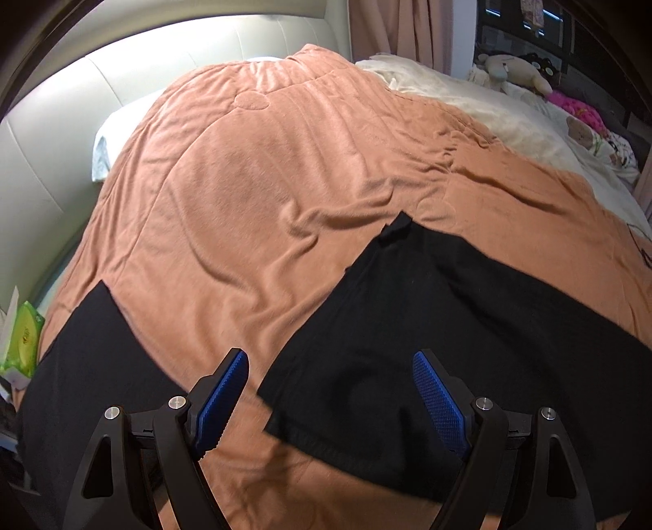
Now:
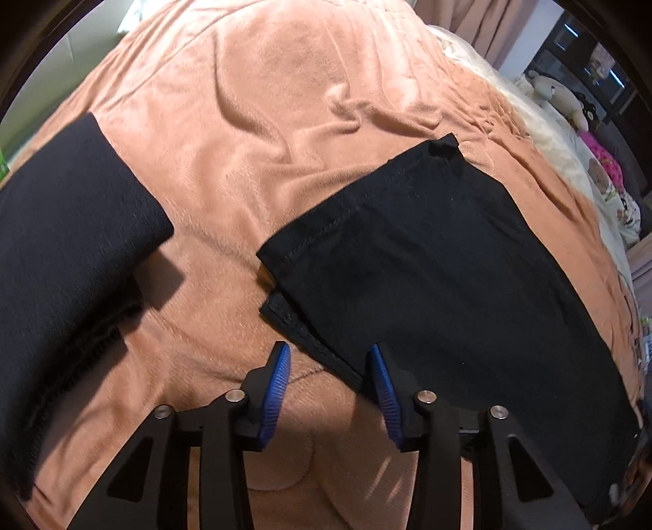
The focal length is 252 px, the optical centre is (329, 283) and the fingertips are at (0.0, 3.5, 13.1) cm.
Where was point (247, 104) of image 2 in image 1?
[218, 259]
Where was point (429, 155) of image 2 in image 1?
[380, 248]
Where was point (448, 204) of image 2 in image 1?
[405, 292]
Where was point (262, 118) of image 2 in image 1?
[233, 271]
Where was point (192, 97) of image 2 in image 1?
[176, 256]
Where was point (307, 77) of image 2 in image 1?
[259, 208]
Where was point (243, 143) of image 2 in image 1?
[226, 297]
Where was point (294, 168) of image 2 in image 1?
[267, 314]
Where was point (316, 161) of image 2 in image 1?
[284, 297]
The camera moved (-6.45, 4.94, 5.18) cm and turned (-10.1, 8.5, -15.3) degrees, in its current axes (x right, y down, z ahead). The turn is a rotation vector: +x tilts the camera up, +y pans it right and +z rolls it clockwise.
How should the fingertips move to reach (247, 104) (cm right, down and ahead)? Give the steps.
Same point in image 1: (218, 259)
Lens distortion: too large to triangulate
Estimated depth ≈ 16.2 cm
Right of the camera ≈ -6.9 cm
Down from the camera ≈ -14.9 cm
From the fingertips = (right, down, depth) - fingertips = (-6.9, -14.9, 16.2) - (0.0, 3.5, 13.1) = (-6.9, -18.4, 3.1) cm
Between the fingers? no
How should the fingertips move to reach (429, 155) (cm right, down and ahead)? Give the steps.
Same point in image 1: (380, 248)
Lens distortion: too large to triangulate
Estimated depth ≈ 19.3 cm
Right of the camera ≈ 9.0 cm
Down from the camera ≈ -11.6 cm
From the fingertips = (right, down, depth) - fingertips = (9.0, -11.6, 19.3) - (0.0, 3.5, 13.1) = (9.0, -15.1, 6.2) cm
Between the fingers? no
